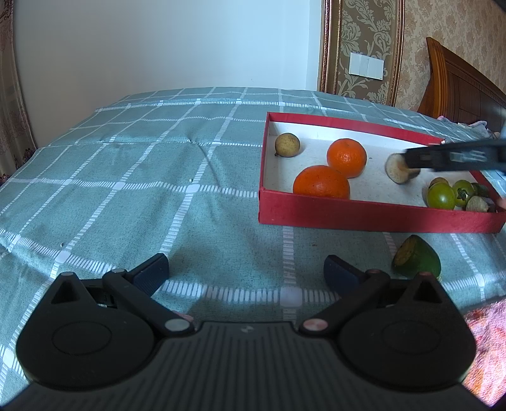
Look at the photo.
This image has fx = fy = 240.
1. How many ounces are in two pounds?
There are 32 ounces in two pounds.
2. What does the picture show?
A robot gripper faces a bed with a teal checked cover, where a shallow red and white box holds orange fruits and other small round items.
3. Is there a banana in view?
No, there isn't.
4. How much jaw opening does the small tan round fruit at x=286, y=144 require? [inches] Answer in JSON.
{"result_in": 1.2}
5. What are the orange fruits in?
A red and white box.
